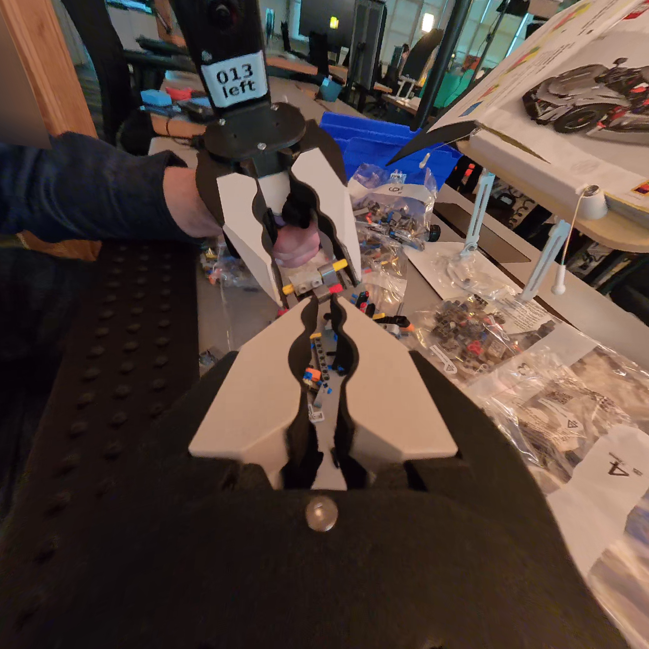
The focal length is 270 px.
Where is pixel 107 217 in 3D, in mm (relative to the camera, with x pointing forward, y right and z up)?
(291, -231, 115)

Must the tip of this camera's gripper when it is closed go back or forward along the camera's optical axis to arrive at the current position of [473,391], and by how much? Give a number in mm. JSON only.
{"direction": "forward", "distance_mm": 128}

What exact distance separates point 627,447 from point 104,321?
48.4cm

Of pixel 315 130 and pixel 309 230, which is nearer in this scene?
pixel 315 130

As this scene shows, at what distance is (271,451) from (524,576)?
0.168 ft

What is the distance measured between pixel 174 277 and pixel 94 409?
15.2 cm

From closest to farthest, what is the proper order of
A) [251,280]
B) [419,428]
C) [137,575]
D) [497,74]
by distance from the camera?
[137,575], [419,428], [251,280], [497,74]

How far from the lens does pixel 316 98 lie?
4.265 feet

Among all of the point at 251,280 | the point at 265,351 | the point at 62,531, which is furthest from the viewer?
the point at 251,280

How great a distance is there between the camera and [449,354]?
1.026ft

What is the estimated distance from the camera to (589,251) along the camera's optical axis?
1.96 meters

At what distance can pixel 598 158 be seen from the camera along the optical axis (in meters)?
0.26

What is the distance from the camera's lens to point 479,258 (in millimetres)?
500

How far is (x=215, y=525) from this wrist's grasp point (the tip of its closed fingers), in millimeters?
118

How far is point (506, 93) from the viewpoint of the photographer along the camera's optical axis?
0.39 metres

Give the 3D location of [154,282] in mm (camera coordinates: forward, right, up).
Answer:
(285, -178, 44)

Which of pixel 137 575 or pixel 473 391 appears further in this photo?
pixel 473 391

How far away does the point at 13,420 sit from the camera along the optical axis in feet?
0.94

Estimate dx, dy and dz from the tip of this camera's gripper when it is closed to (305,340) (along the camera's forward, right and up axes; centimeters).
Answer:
(-5.1, -0.7, -2.1)

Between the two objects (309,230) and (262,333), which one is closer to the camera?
(262,333)

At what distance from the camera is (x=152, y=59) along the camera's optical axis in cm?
93.8

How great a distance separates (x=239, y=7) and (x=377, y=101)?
491.7 cm

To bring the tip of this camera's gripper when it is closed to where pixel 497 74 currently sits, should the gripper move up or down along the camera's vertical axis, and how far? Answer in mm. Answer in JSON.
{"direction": "up", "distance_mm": 405}

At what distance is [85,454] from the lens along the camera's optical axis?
172 millimetres

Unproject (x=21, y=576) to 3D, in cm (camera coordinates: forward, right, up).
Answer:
(13.4, -14.9, -12.4)

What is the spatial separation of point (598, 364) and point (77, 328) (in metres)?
0.53

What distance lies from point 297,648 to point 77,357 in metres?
0.26
